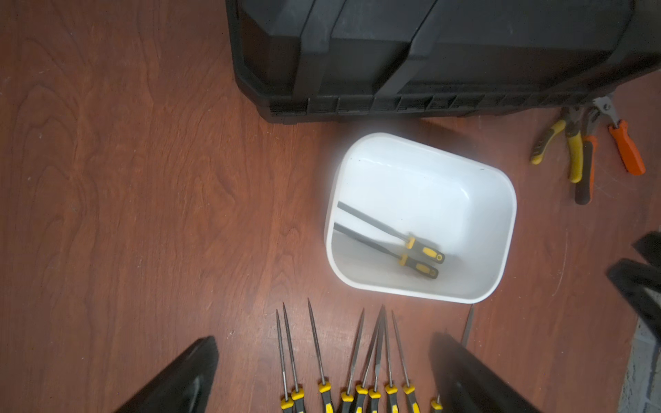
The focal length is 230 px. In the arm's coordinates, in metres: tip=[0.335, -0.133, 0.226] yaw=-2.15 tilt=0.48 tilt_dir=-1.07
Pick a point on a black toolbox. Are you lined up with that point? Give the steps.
Black toolbox: pixel (292, 69)
Where the gripper would land: (285, 245)
Error right in the picture: about -0.005 m (measured in the arm's xy plane; from this camera angle, the point appears right of the landing spot)
Error up in the picture: about 0.140 m
Picture right, in the arm's axes = (cos(yaw), sin(yaw)) = (cos(-2.15), sin(-2.15)) = (-0.547, -0.837)
Picture up, in the arm's axes = (-sin(yaw), cos(yaw)) = (0.837, -0.547)
Move = error right * picture right + error up * picture up = -0.005 * (-0.547, -0.837) + 0.140 * (0.837, -0.547) = (0.120, -0.072) m
New position = tip + move = (0.335, -0.133) + (0.120, -0.072) = (0.455, -0.205) m
Length of the move = sqrt(0.120^2 + (-0.072)^2) = 0.140 m
Lined up (within 0.02 m)? 0.140 >= 0.02, so no
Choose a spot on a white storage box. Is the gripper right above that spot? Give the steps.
White storage box: pixel (444, 198)
Where the gripper would land: (285, 245)
Error right in the picture: about 0.235 m
Error up in the picture: about 0.057 m
Picture right, in the arm's axes = (cos(yaw), sin(yaw)) = (cos(-2.15), sin(-2.15)) = (-0.547, -0.837)
Picture up, in the arm's axes = (-sin(yaw), cos(yaw)) = (0.837, -0.547)
Move = error right * picture right + error up * picture up = 0.235 * (-0.547, -0.837) + 0.057 * (0.837, -0.547) = (-0.081, -0.228) m
New position = tip + move = (0.335, -0.133) + (-0.081, -0.228) = (0.254, -0.361) m
Length of the move = sqrt((-0.081)^2 + (-0.228)^2) = 0.242 m
Lined up (within 0.02 m)? 0.242 >= 0.02, so no
